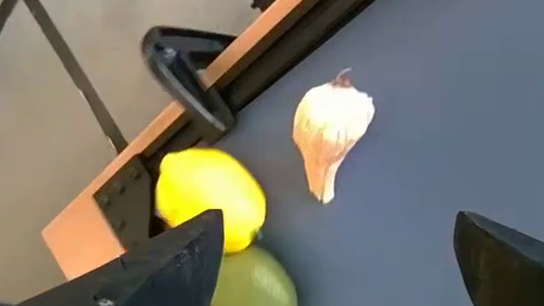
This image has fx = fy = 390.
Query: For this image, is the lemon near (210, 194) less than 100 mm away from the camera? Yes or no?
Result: no
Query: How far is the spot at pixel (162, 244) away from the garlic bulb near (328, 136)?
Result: It's about 114 mm.
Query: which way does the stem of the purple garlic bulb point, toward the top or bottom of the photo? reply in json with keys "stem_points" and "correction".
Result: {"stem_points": "bottom", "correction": "the garlic bulb isn't purple, it's a pale cream color"}
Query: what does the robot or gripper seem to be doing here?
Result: it seems to be reaching over the table to pick up or move some produce.
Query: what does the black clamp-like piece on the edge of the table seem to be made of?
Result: it looks like it's made of hard black plastic.
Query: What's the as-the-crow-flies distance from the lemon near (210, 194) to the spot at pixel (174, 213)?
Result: Roughly 24 mm.
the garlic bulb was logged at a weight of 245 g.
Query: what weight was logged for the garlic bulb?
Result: 245 g
